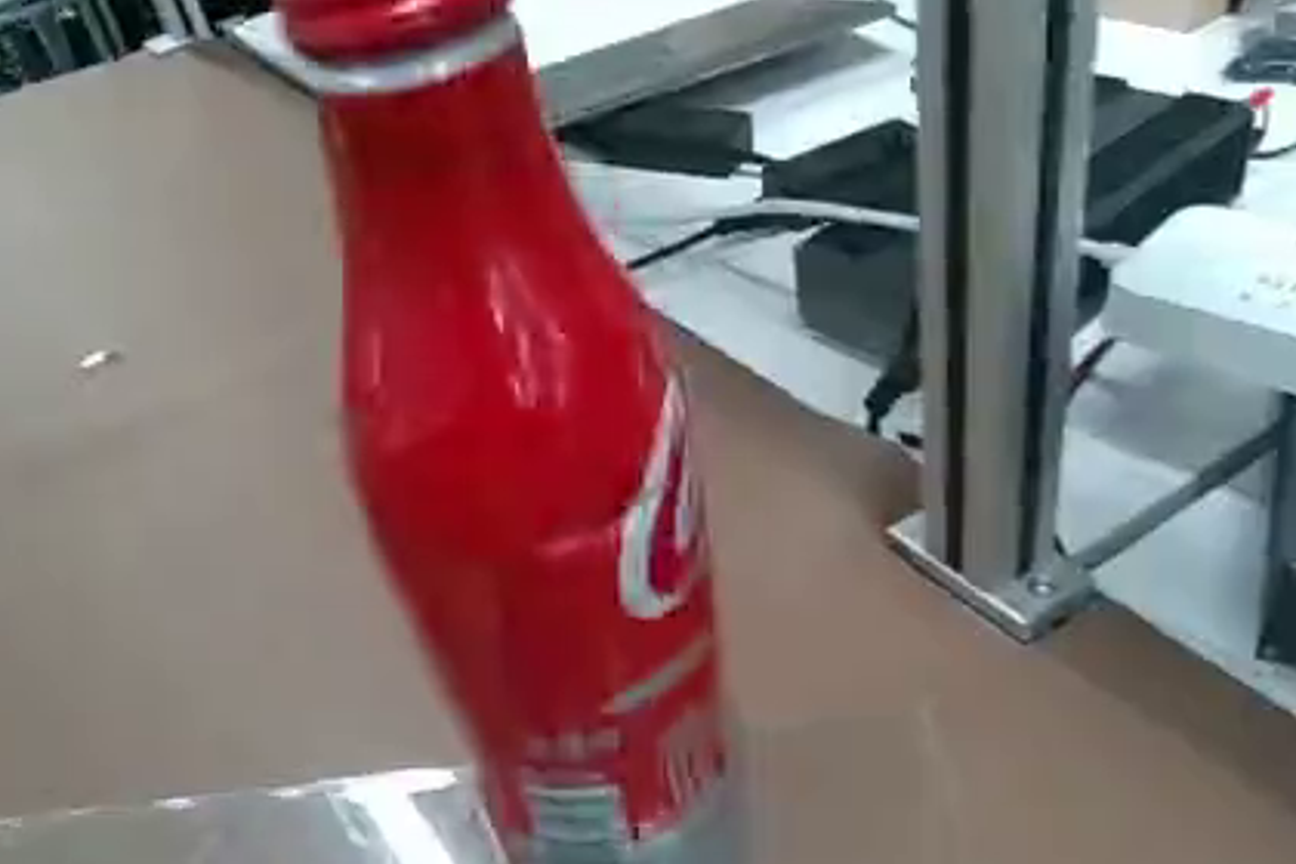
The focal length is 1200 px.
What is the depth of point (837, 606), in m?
0.501
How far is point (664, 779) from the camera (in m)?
0.203
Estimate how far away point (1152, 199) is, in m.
0.602
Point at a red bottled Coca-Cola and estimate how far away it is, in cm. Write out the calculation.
Location: (529, 486)
Endpoints: (347, 427), (672, 368)
Size in the image = sqrt((672 - 347)^2 + (427 - 368)^2) = 330 px
Actual size ≈ 4.6 cm
Depth = focal length * actual size / size in the image = 1200 * 4.6 / 330 = 16.7 cm
